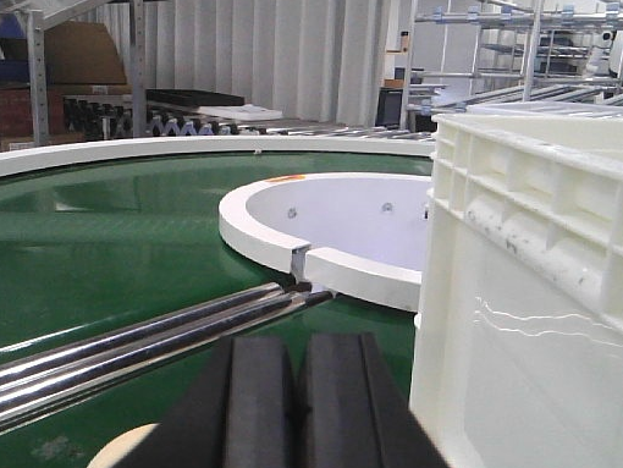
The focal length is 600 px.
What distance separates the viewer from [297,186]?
3.564 ft

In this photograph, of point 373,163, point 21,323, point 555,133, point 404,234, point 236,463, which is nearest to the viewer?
point 236,463

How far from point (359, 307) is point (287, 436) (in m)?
0.571

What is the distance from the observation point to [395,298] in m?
0.623

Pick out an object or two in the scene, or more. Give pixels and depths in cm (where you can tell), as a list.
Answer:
- box wall [553, 325]: 24.4 cm
- cream ball [115, 458]

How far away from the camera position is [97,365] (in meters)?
0.514

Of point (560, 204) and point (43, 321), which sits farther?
point (43, 321)

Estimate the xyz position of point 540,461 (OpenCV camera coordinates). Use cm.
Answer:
(10.1, 10.0, 27.4)

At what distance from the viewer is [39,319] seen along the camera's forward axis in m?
0.581

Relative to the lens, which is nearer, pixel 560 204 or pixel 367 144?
pixel 560 204

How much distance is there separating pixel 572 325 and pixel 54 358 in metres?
0.435

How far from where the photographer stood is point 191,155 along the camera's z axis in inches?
58.69

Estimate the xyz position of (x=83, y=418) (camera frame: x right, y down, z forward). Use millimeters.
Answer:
(-168, 136, 447)

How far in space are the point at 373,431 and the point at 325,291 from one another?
593mm

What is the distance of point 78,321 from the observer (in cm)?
58.2

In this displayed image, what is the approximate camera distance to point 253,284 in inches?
27.75

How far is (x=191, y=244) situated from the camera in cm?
83.3

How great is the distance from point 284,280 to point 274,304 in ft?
0.257
